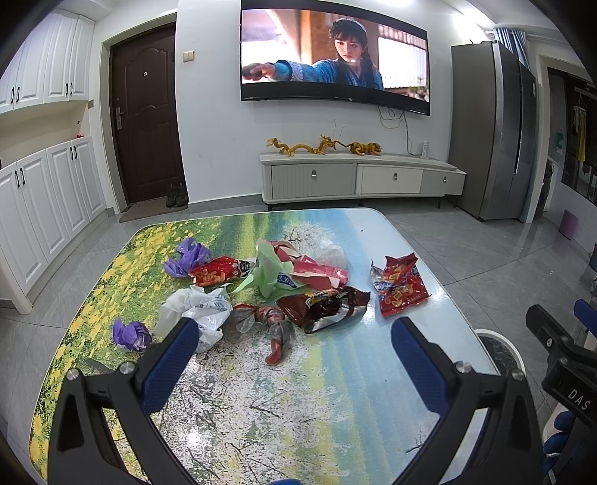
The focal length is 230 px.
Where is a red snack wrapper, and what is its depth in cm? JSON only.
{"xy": [224, 268], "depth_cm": 29.7}
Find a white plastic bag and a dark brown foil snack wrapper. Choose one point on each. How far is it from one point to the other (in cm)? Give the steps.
White plastic bag: at (210, 310), depth: about 21.5 cm
Dark brown foil snack wrapper: at (316, 310), depth: about 24.0 cm
Gap in the image plane: about 10.8 cm
Depth gap = 24.0 - 21.5 = 2.5 cm
Straight-line distance = sqrt(gap in the image plane^2 + depth gap^2) = sqrt(10.8^2 + 2.5^2) = 11.1 cm
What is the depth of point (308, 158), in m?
1.388
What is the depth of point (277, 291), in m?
0.297
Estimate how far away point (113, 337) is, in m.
0.194
